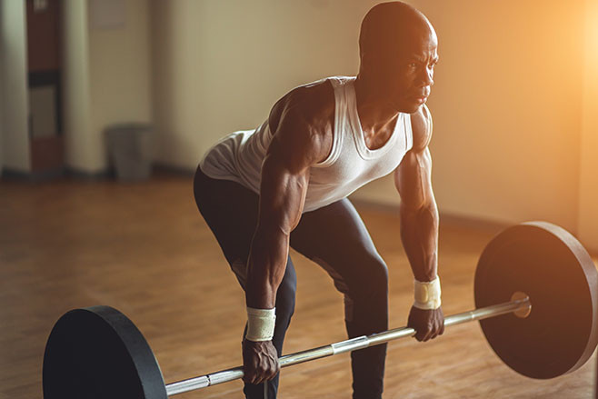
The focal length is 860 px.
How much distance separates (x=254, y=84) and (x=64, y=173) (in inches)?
72.7

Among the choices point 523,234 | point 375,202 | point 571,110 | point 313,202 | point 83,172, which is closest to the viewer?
point 313,202

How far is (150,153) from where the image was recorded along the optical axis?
22.9 feet

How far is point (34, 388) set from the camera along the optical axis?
115 inches

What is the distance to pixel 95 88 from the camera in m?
6.80

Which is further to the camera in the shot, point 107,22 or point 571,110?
point 107,22

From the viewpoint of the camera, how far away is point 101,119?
6891 mm

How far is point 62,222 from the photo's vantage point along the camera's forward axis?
552 centimetres

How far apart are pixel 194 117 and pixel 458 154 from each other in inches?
98.2

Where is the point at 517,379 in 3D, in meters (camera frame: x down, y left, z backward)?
(0.62, -0.75, -2.95)

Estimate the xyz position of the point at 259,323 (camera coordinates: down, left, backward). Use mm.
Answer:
(293, 94, -2045)

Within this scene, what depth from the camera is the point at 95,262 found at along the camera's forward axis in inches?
181

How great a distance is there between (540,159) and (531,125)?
20cm

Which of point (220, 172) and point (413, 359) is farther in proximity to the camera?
point (413, 359)

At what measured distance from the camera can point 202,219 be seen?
565 cm

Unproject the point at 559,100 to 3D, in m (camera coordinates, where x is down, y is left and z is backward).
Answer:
(-0.55, -1.46, -4.82)

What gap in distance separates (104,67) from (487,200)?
3283mm

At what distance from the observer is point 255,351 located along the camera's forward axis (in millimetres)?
2051

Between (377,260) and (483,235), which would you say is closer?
(377,260)

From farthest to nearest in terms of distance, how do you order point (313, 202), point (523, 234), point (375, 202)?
point (375, 202), point (523, 234), point (313, 202)

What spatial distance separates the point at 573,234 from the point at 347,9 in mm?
2051

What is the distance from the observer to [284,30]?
6.12 meters

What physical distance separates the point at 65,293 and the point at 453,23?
2.77 meters
